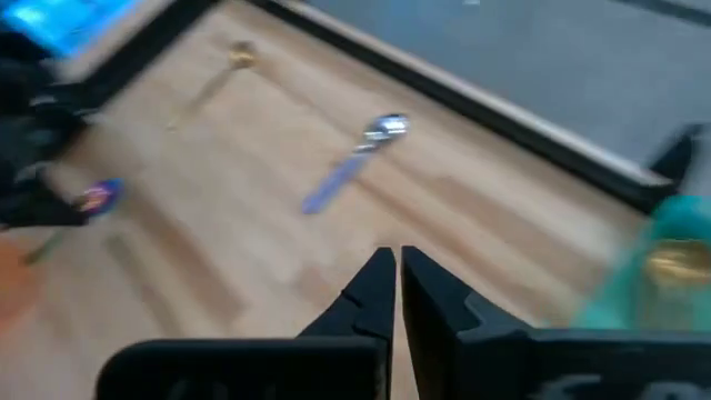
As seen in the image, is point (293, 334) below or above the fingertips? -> Point (293, 334) appears below the fingertips in the image.
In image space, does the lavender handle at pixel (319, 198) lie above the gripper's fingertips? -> Yes.
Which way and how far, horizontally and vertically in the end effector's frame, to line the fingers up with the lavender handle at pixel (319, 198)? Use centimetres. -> The sideways and vertical offset from the gripper's axis to the lavender handle at pixel (319, 198) is 6.1 cm left and 9.0 cm down.
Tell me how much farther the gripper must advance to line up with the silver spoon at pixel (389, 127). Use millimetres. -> Something like 345 mm.
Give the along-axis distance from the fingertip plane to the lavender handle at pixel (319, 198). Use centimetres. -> The lavender handle at pixel (319, 198) is 30.2 cm ahead.
